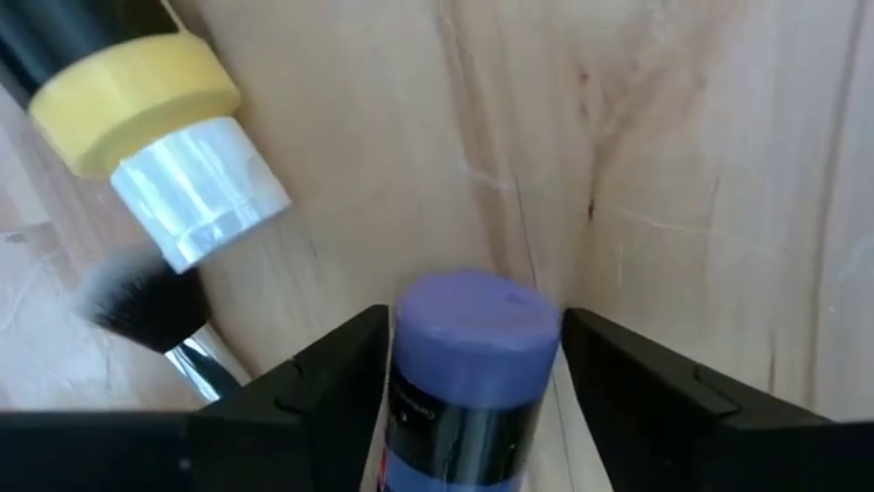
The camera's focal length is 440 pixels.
I'm about to grab the cap at pixel <198, 189>. How wide is it?
1.0 inches
How far are the purple paint bottle at pixel <474, 349> and the cap at pixel <198, 189> from each other?
(A) 4.2 inches (B) 2.3 inches
(B)
What's the range from the camera to the purple paint bottle at pixel <474, 349>?
(A) 6.7 inches (B) 3.2 inches
(B)
